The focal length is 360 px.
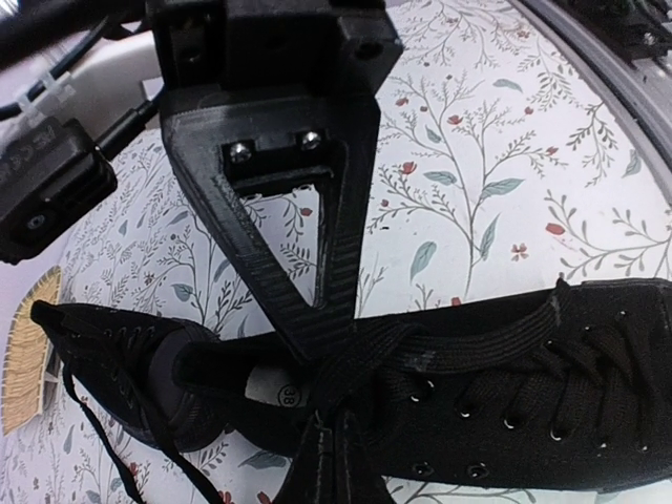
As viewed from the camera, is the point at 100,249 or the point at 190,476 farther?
the point at 100,249

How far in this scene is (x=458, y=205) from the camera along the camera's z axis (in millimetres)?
207

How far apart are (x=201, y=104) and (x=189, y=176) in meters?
0.021

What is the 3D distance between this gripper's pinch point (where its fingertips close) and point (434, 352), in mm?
39

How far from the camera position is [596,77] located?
0.741 ft

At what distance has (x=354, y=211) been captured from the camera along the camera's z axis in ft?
0.349

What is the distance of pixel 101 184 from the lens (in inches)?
3.94

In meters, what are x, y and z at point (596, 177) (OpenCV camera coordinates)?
(0.158, -0.041, 0.172)

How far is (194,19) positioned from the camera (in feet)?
0.230

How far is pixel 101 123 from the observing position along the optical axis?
3.92 inches

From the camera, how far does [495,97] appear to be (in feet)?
0.789

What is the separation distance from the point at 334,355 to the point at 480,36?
339mm

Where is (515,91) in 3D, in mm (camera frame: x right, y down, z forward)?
(141, -120, 236)

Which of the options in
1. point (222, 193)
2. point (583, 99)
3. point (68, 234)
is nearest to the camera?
point (222, 193)

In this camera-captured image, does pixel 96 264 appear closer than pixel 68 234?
Yes

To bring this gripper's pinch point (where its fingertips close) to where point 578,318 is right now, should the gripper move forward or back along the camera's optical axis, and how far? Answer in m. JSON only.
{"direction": "forward", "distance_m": 0.018}

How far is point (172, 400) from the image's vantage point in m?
0.164

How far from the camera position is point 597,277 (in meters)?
0.146

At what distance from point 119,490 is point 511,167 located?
36.3cm

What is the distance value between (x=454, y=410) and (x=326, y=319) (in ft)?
0.168

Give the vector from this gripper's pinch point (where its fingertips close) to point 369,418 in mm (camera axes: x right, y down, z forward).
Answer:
(12, 7, 18)

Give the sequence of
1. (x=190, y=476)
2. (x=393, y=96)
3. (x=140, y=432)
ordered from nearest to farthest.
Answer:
(x=190, y=476)
(x=140, y=432)
(x=393, y=96)

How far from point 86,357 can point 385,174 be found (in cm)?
25.7

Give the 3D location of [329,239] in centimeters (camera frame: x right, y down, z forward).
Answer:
(-0.1, -0.2, 10.7)

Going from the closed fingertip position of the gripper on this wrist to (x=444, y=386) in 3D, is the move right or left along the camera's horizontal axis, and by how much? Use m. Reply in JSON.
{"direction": "right", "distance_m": 0.036}

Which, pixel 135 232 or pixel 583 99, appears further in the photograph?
pixel 135 232
